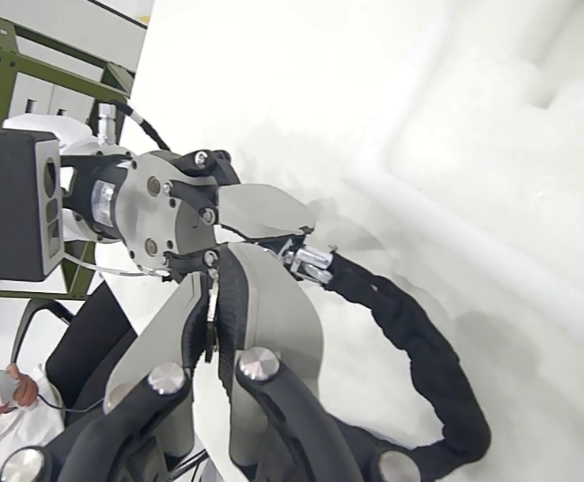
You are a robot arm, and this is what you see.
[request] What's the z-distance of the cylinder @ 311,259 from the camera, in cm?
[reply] about 19.8 centimetres
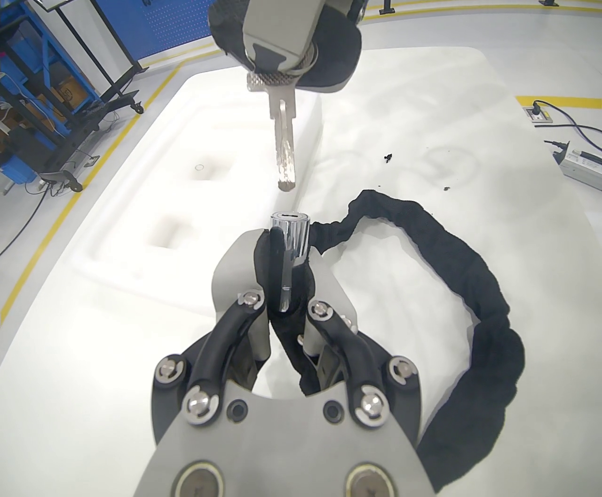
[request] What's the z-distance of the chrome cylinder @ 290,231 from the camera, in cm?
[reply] about 11.0 centimetres
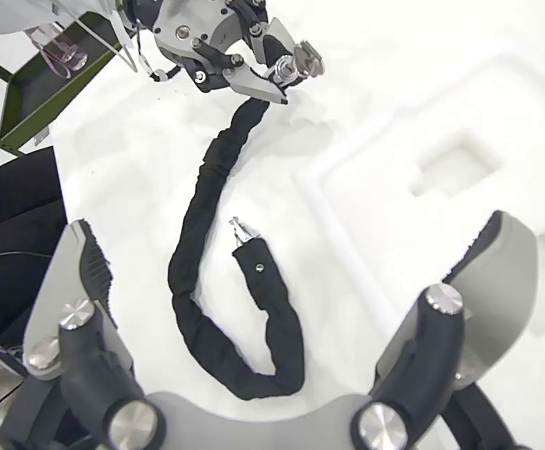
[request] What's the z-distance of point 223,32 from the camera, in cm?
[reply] about 25.6 centimetres
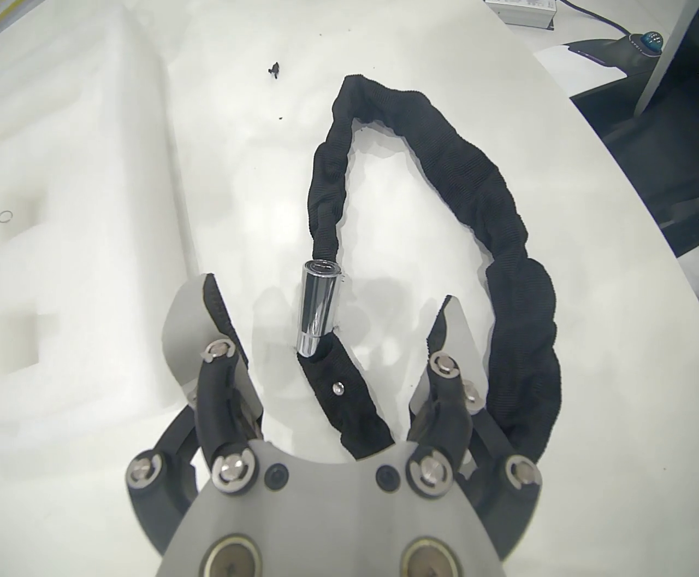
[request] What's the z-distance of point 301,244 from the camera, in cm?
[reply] about 16.9 centimetres
